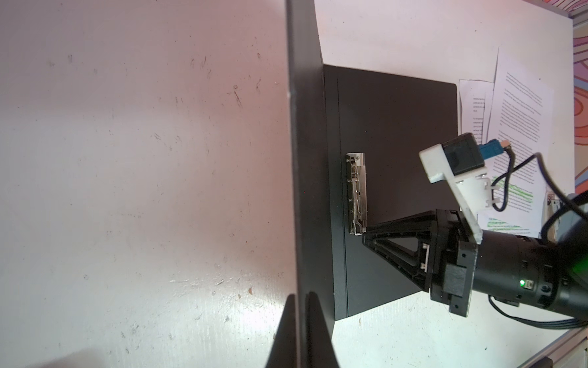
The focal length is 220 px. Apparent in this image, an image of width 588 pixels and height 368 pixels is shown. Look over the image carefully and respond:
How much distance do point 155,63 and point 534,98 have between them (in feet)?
2.267

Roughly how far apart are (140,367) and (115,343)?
32mm

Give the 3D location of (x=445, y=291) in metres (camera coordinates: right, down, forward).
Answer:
(0.139, 0.092, 0.202)

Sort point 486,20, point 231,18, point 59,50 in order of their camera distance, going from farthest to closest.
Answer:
point 486,20 > point 231,18 > point 59,50

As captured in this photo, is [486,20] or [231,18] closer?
[231,18]

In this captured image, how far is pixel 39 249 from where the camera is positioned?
0.184m

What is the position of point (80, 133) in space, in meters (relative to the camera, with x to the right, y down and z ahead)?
(-0.183, -0.041, 0.192)

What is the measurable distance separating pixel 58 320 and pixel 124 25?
0.805 feet

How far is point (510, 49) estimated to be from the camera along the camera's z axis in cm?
42.7

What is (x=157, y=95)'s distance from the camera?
8.39 inches

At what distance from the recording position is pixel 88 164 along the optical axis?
7.67 inches

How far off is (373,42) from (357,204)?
21.0cm

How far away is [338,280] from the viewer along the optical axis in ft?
0.952

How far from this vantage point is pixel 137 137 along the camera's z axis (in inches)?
8.19

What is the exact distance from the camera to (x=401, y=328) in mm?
335

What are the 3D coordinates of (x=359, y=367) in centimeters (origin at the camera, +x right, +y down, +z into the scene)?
(9.1, 23.7, 30.7)

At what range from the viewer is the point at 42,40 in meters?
0.183

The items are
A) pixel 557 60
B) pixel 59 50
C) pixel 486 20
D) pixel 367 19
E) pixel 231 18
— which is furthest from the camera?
pixel 557 60

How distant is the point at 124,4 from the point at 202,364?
0.333 metres

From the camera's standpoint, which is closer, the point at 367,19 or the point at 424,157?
the point at 424,157

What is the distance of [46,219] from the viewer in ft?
0.608

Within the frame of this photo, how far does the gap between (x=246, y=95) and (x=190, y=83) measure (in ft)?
0.182

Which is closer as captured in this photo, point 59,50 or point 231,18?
point 59,50
